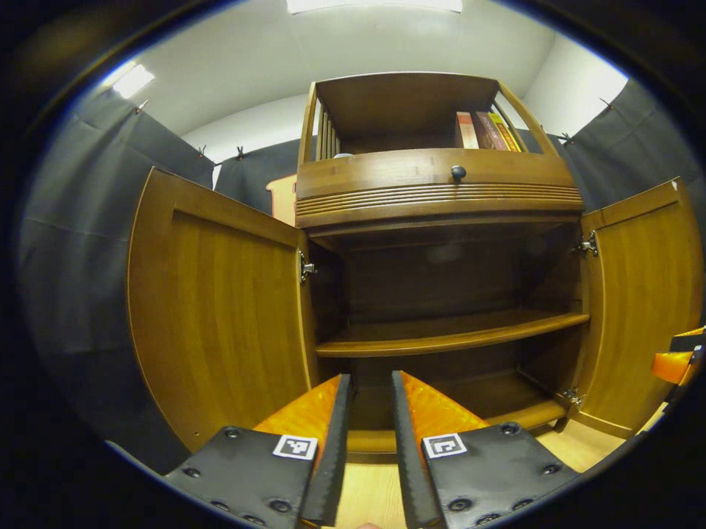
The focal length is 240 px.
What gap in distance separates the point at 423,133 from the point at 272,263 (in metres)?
0.836

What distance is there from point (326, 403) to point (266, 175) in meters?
1.146

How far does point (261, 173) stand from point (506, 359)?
53.80 inches

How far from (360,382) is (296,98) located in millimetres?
2206

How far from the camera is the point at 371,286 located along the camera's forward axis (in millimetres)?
683

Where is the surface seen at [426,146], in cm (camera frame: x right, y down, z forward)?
(27.3, -51.1, 75.8)

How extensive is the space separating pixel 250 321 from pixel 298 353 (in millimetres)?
119

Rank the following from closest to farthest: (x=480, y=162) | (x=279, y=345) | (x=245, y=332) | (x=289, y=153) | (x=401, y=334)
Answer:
(x=245, y=332)
(x=279, y=345)
(x=480, y=162)
(x=401, y=334)
(x=289, y=153)

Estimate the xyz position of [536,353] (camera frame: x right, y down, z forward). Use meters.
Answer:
(0.539, 0.300, 0.491)

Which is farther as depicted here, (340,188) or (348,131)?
(348,131)

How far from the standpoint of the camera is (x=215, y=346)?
184mm

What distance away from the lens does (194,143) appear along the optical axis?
5.195 ft

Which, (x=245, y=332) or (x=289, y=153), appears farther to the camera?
(x=289, y=153)

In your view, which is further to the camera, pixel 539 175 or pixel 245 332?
pixel 539 175

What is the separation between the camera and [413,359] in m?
0.656

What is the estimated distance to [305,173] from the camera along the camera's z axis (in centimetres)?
41.3

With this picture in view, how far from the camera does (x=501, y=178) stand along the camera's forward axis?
33.7 centimetres

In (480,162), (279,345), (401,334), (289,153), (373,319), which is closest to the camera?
(279,345)

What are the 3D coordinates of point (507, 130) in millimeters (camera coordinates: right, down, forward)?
(438, -449, 466)

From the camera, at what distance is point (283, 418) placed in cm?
8.2

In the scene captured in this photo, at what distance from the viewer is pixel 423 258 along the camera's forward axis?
26.19 inches

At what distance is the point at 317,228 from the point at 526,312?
56.7cm

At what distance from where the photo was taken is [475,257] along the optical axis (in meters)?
0.644
